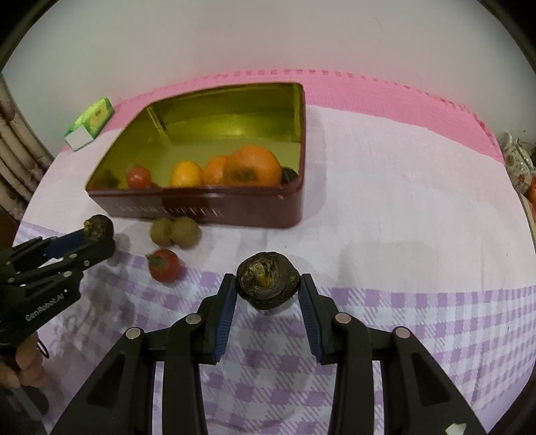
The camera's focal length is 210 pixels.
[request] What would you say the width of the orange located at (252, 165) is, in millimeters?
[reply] About 38 millimeters
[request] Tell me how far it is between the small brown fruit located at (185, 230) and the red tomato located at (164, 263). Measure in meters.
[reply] About 0.034 meters
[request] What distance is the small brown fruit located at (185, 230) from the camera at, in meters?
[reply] About 0.161 meters
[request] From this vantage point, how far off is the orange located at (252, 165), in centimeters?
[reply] About 13.0 centimeters
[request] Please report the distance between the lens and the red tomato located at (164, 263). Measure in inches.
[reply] About 5.5 inches
